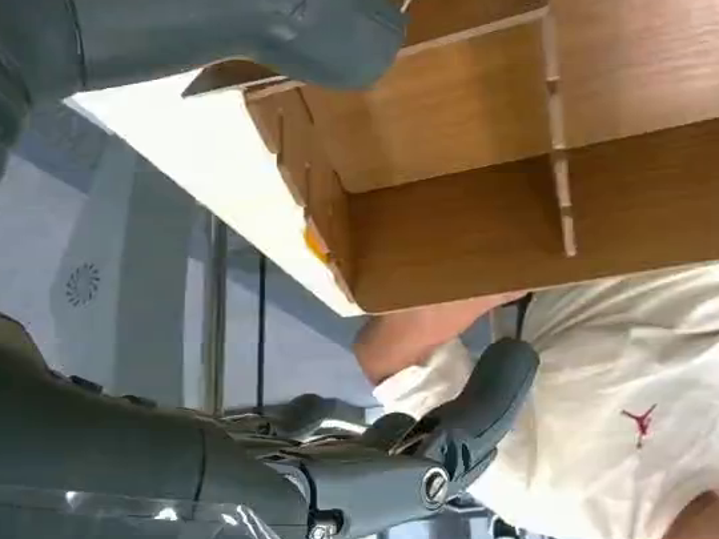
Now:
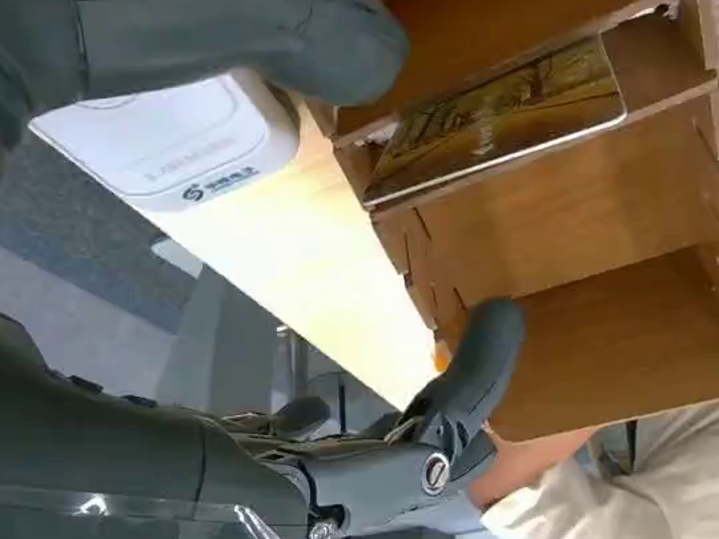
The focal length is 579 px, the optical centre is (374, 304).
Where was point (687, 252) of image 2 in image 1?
[540, 160]
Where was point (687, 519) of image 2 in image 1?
[550, 400]
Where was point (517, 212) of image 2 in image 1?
[392, 105]
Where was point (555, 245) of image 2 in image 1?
[426, 141]
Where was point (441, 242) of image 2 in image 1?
[323, 127]
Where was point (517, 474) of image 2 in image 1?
[406, 352]
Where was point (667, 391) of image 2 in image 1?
[500, 279]
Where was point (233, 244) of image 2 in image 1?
[130, 106]
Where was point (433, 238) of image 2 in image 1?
[315, 122]
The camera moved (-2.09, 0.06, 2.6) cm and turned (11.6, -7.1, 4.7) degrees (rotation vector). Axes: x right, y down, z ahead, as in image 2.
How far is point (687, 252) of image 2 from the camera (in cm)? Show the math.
Same point in image 1: (540, 160)
Lens distortion: small
Corrected for the turn = (540, 160) rotated by (-11.6, 7.1, -4.7) degrees = (606, 261)
Parallax in x = 606 − 687 = -81 px
Pixels from centre = 606 − 374 = 232 px
Depth = (focal length × move right − pixels from centre × move ahead) / parallax = (579 × (-2.09) − 232 × 2.6) / (-81) = (-1210.11 − 603.2) / (-81) = -1813.31 / (-81) = 22.4 cm
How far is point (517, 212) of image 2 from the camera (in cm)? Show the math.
Same point in image 1: (392, 105)
Lens distortion: small
Corrected for the turn = (392, 105) rotated by (-11.6, 7.1, -4.7) degrees = (451, 224)
Parallax in x = 451 − 517 = -66 px
Pixels from centre = 451 − 374 = 77 px
Depth = (focal length × move right − pixels from centre × move ahead) / parallax = (579 × (-2.09) − 77 × 2.6) / (-66) = (-1210.11 − 200.2) / (-66) = -1410.31 / (-66) = 21.4 cm
